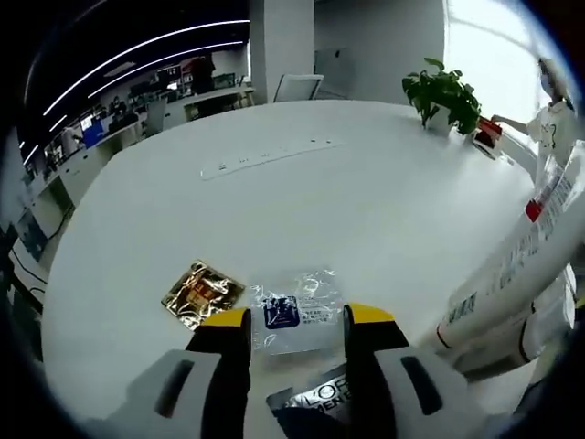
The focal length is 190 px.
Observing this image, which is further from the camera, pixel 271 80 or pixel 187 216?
pixel 271 80

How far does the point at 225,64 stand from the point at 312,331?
5769 millimetres

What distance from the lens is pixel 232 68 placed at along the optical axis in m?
3.816

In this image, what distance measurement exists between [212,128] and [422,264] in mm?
658

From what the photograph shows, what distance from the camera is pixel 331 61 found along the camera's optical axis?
2.402 m

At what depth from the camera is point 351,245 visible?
199mm

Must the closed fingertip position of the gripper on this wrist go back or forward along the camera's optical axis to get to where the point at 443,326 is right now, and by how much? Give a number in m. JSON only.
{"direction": "back", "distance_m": 0.034}

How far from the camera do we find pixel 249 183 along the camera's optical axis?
0.288 meters

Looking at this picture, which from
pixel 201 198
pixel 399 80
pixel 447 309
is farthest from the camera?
pixel 399 80

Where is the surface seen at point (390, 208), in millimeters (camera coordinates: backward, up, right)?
(-243, 15, 128)

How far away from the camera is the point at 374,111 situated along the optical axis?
29.69 inches

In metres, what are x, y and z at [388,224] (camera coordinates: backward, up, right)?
(-0.220, -0.007, 0.112)

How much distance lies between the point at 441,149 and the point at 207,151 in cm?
66.3

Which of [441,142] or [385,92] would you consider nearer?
[441,142]

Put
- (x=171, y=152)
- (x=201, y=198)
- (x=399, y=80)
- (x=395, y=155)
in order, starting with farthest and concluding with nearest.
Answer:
1. (x=399, y=80)
2. (x=171, y=152)
3. (x=395, y=155)
4. (x=201, y=198)

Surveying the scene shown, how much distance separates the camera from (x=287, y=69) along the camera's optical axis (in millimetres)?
2061

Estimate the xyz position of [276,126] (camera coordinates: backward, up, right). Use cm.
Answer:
(-50.5, 26.3, -5.9)

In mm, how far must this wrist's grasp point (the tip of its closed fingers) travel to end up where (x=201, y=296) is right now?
94

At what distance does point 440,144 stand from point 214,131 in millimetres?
749

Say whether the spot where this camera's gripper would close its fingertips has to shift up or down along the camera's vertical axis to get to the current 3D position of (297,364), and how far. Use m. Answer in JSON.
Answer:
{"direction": "down", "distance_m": 0.059}

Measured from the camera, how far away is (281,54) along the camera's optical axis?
1860 millimetres

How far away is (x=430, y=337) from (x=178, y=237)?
0.293 m

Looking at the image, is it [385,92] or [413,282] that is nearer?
[413,282]

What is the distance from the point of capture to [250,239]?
0.208 meters

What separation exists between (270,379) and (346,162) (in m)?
0.339

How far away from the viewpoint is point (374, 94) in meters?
2.162

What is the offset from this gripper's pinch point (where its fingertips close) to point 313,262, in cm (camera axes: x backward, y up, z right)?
(-6.0, 0.8, 1.8)
